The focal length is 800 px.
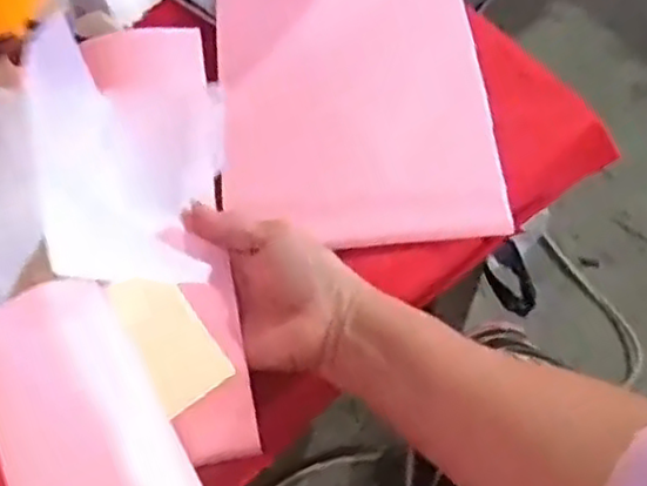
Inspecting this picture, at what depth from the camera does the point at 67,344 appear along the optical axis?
31.0 centimetres

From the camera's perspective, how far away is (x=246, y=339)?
44.1 cm

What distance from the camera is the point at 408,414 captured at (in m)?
0.392

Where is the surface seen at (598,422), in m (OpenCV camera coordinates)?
(0.115, 0.075, 0.336)

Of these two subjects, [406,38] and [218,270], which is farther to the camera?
[406,38]

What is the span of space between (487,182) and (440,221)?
38 millimetres

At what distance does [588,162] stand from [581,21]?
2.461 feet

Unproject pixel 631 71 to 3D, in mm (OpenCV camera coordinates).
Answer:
(446, -249, 1190)

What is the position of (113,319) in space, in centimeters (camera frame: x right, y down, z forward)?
(-8.9, 3.3, 33.6)

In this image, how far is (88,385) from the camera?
30.6 centimetres

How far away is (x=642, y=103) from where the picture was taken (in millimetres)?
1167

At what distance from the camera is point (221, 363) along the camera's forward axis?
41.3cm

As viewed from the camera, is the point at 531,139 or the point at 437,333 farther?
the point at 531,139

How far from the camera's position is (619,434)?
0.328m

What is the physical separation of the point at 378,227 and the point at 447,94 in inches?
4.04

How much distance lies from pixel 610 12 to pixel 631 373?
2.161 feet

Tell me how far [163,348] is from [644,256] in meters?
0.821

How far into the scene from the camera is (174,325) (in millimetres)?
416

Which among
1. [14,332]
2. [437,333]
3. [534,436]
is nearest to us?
[14,332]

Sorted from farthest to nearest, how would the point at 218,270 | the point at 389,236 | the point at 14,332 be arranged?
the point at 389,236
the point at 218,270
the point at 14,332

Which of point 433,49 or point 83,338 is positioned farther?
point 433,49

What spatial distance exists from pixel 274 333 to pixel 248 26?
0.238m

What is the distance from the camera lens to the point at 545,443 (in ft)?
1.130
